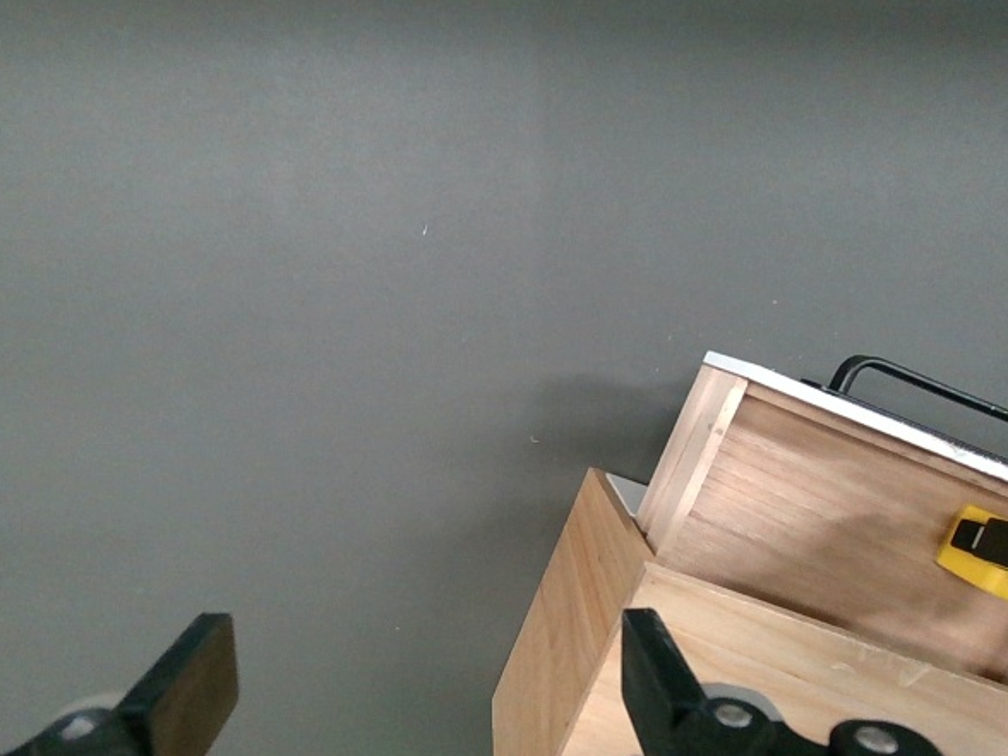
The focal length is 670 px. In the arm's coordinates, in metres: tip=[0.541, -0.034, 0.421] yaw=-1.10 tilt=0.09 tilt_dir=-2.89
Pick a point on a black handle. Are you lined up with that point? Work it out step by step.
Black handle: pixel (858, 362)
Where the gripper would land: (471, 388)
Gap right in the image ≈ 0.255 m
Gap up in the image ≈ 0.036 m
Image right, in the arm's axes = (cos(yaw), sin(yaw)) = (cos(-1.10), sin(-1.10)) = (0.454, -0.891)
Image up, in the arm's axes = (-sin(yaw), cos(yaw)) = (0.891, 0.454)
Move = gap right × image right + gap up × image up = 0.255 × (0.454, -0.891) + 0.036 × (0.891, 0.454) = (0.148, -0.211) m
New position = tip + move = (0.541, -0.034) + (0.148, -0.211) = (0.689, -0.245) m
Length of the move = √(0.148² + (-0.211)²) = 0.258 m
Lined up (within 0.02 m)? 0.258 ≥ 0.02, so no
